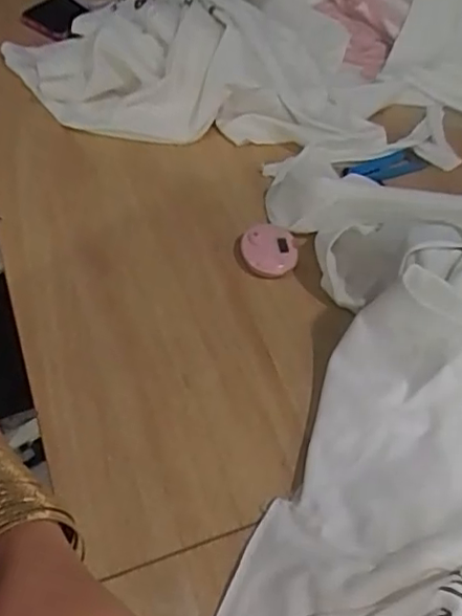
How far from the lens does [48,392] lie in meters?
0.48

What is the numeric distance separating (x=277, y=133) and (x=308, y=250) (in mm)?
167

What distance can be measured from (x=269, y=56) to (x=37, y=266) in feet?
1.10

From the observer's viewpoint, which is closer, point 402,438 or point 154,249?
point 402,438

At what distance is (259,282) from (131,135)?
9.40 inches

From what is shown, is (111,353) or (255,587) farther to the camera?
(111,353)

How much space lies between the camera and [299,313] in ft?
1.73

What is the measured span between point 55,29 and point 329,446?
643 millimetres

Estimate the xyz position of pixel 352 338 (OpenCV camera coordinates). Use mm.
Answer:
(93, 24, 471)

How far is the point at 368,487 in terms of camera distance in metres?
0.42

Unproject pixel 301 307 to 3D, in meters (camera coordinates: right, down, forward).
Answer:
(0.061, 0.000, 0.534)

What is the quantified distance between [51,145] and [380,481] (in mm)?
487

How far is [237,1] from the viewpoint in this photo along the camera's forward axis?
709mm

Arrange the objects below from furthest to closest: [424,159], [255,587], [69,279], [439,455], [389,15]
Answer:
[389,15], [424,159], [69,279], [439,455], [255,587]

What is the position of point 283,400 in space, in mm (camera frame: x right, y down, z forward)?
(41, 72, 478)

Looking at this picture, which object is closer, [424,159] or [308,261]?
[308,261]

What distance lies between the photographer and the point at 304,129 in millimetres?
667

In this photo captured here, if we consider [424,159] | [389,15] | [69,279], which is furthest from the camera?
[389,15]

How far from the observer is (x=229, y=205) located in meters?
0.61

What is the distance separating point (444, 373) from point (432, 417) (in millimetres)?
33

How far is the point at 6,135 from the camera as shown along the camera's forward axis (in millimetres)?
679

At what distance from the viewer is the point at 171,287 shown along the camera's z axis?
0.55 m

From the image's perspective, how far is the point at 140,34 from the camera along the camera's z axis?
69.0 centimetres
